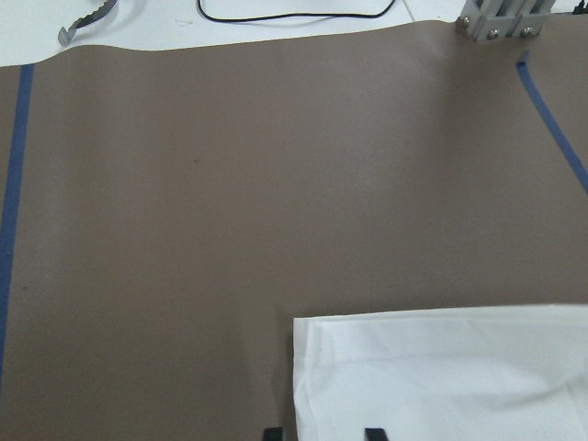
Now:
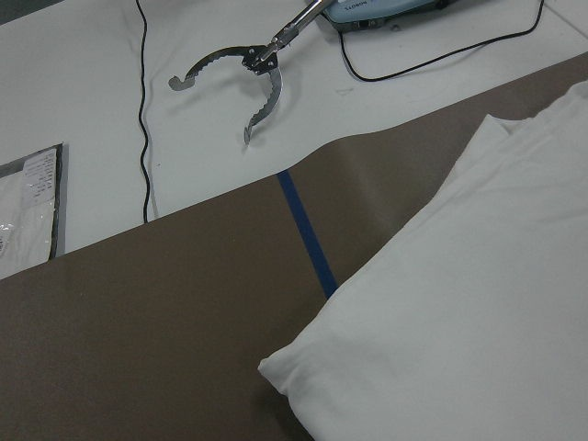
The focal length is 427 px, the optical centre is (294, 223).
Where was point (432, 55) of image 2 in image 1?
[280, 12]
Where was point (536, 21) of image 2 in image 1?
[385, 9]
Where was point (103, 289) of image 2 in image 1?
out of view
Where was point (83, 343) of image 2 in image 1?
out of view
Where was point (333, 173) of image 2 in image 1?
[77, 77]
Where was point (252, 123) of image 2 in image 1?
[75, 26]
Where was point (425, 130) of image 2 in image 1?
[185, 61]
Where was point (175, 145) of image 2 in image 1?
out of view
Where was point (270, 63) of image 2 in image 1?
out of view
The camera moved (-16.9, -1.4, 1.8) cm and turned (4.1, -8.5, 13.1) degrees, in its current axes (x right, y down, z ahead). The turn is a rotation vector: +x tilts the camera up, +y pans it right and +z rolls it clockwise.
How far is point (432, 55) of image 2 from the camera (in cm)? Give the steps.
Match in image 1: (280, 12)
Lens distortion: small
Corrected for the turn = (280, 12) rotated by (-4.1, 8.5, -13.1) degrees = (300, 50)
Parallax in x = 300 - 432 = -132 px
Pixels from centre = 300 - 294 = 6 px
Depth = (focal length · move right - pixels from centre · move ahead) / parallax = (427 · (-16.9) - 6 · 1.8) / (-132) = (-7216.3 - 10.8) / (-132) = -7227.1 / (-132) = 54.8 cm
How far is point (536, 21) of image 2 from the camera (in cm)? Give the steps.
Match in image 1: (385, 9)
Lens distortion: small
Corrected for the turn = (385, 9) rotated by (-4.1, 8.5, -13.1) degrees = (400, 17)
Parallax in x = 400 - 536 = -136 px
Pixels from centre = 400 - 294 = 106 px
Depth = (focal length · move right - pixels from centre · move ahead) / parallax = (427 · (-16.9) - 106 · 1.8) / (-136) = (-7216.3 - 190.8) / (-136) = -7407.1 / (-136) = 54.5 cm
